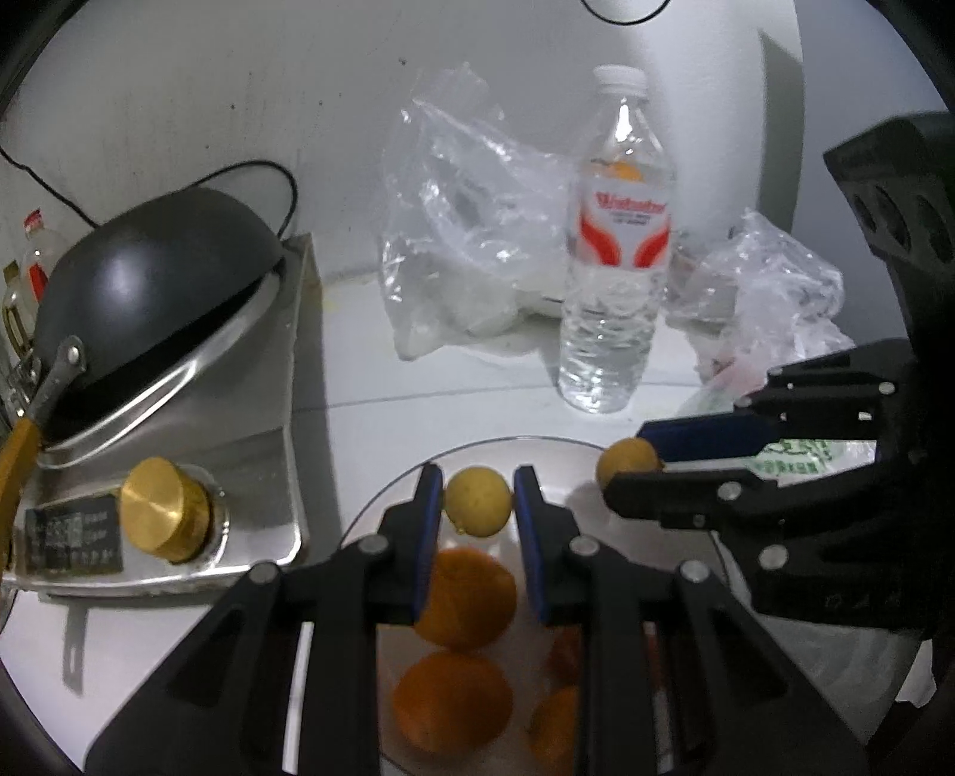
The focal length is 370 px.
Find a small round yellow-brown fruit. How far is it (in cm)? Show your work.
Pixel: (479, 503)
Edge pixels: (478, 465), (478, 538)
Apparent size = 538 - 465 = 73 px
True size: about 2.5 cm
Distance from the camera = focal length * true size / apparent size = 370 * 2.5 / 73 = 12.7 cm
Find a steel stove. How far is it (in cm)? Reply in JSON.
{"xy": [179, 478], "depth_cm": 9.7}
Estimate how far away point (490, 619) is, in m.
0.11
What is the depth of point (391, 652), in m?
0.12
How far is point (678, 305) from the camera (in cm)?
32.7
